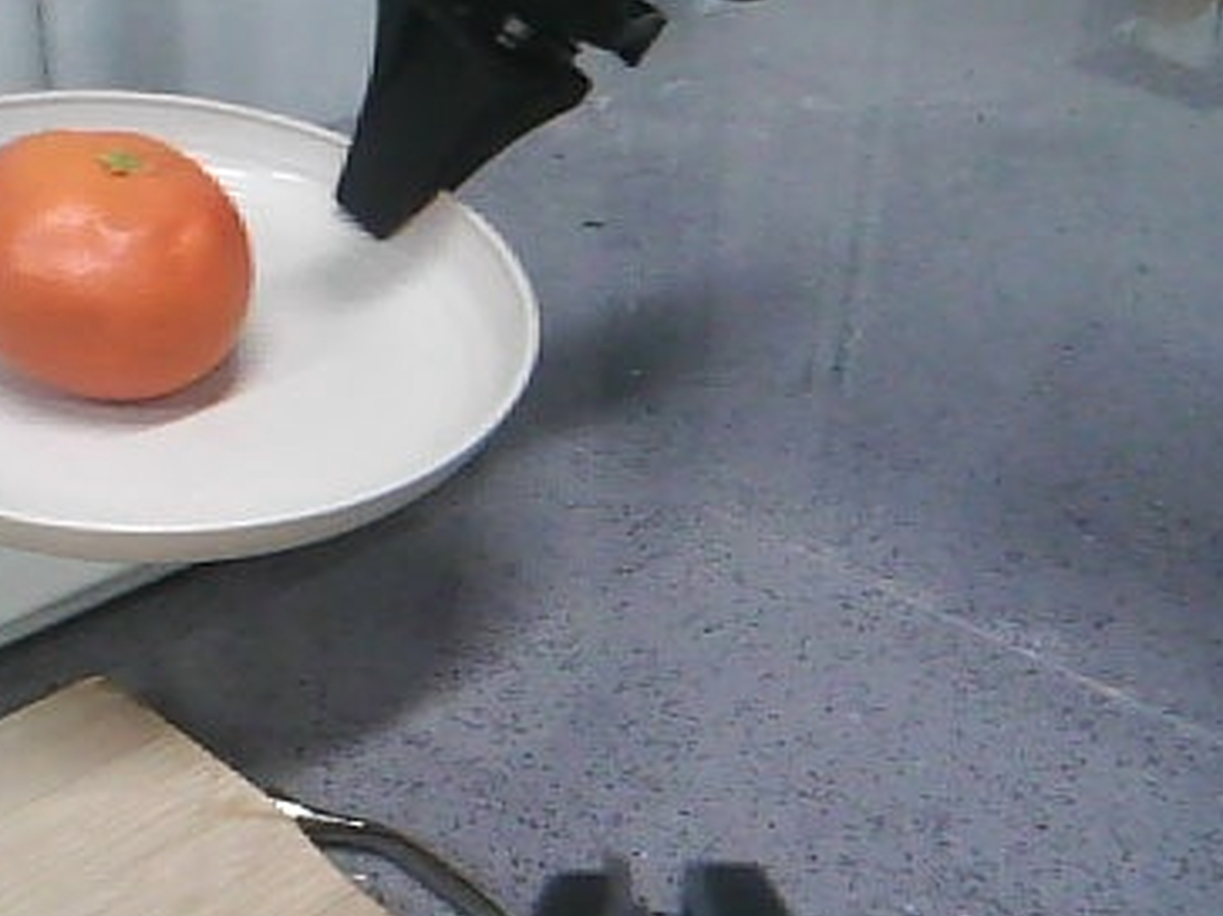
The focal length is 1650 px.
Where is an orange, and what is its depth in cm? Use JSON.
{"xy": [99, 254], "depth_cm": 39.8}
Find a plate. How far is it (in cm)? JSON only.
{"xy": [385, 355], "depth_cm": 47.2}
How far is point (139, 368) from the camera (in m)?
0.42
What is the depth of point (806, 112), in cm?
93.1
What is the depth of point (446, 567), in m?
0.53
